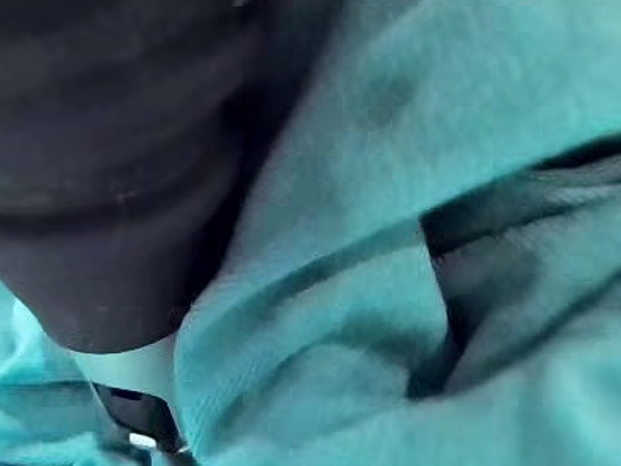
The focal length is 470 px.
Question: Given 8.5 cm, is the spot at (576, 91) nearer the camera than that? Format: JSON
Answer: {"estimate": true}

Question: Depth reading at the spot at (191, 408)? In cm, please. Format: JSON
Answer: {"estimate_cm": 6.7}

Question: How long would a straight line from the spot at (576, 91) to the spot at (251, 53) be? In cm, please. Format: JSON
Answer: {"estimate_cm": 4.5}

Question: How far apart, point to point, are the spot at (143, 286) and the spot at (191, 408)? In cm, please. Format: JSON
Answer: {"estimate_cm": 1.8}

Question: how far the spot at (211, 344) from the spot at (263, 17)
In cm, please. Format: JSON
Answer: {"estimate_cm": 4.5}

